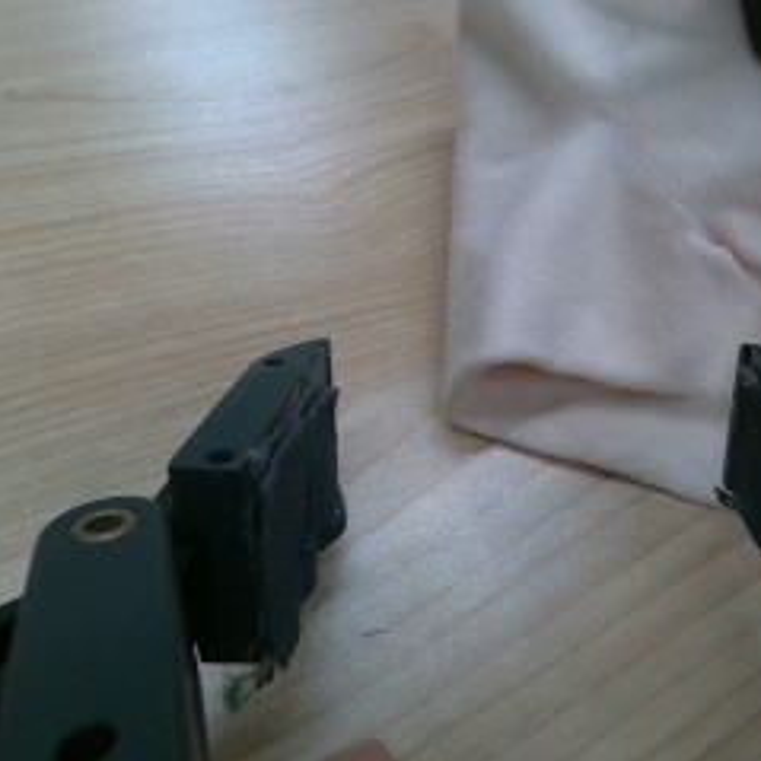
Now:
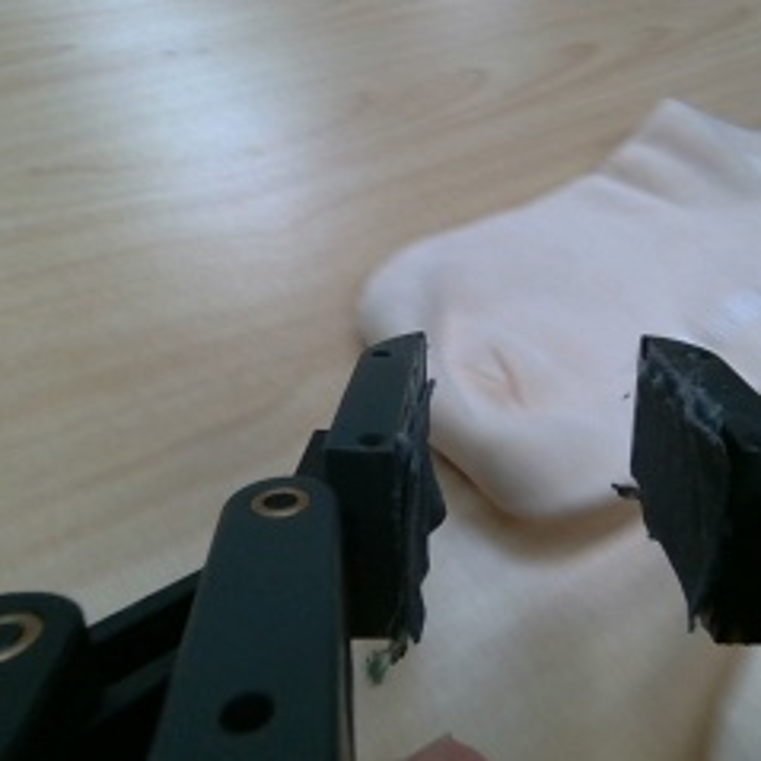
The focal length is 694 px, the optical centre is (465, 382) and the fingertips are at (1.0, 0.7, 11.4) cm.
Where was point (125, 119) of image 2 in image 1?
[129, 36]
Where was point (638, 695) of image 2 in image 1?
out of view
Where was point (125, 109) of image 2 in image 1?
[129, 23]
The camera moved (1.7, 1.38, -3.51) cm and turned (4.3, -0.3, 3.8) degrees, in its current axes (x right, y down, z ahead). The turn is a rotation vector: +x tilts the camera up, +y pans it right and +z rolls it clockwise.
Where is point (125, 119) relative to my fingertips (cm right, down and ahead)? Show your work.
Match in image 1: (129, 36)
Lens distortion: small
Without the rotation = (129, 36) rotated by (-4.3, 0.3, -3.8) degrees = (124, 121)
Shift in y = 121 - 119 = 2 px, too small to triangulate
Depth: about 19.8 cm
Right of the camera = (x - centre x) * depth / focal length = (125 - 465) * 19.8 / 694 = -9.7 cm
Down from the camera = (y - centre y) * depth / focal length = (119 - 382) * 19.8 / 694 = -7.5 cm
From the fingertips = (right, down, depth) - fingertips = (-9.7, -7.5, 19.8) - (1.0, 0.7, 11.4) = (-10.7, -8.2, 8.4) cm
Between the fingers? no
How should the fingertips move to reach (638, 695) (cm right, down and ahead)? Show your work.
Match in image 1: out of view, so can't triangulate
Depth: about 12.2 cm
Right of the camera = (x - centre x) * depth / focal length = (638 - 465) * 12.2 / 694 = 3.0 cm
Down from the camera = (y - centre y) * depth / focal length = (695 - 382) * 12.2 / 694 = 5.5 cm
From the fingertips = (right, down, depth) - fingertips = (3.0, 5.5, 12.2) - (1.0, 0.7, 11.4) = (2.0, 4.8, 0.8) cm
Between the fingers? no
